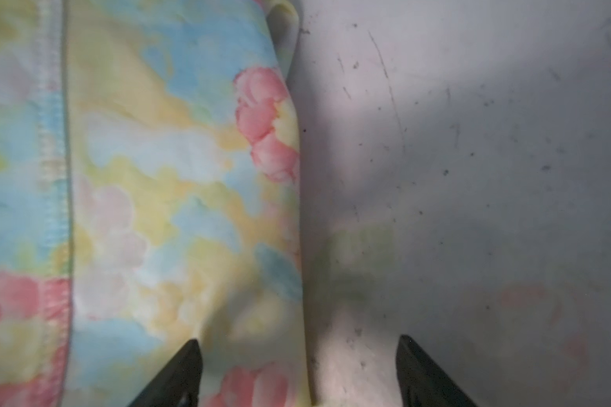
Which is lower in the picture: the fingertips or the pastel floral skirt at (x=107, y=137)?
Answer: the fingertips
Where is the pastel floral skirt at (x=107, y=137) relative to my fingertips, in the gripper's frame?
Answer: 2.3in left, 2.6in up, 0.9in forward
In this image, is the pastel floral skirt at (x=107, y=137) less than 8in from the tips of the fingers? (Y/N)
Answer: Y
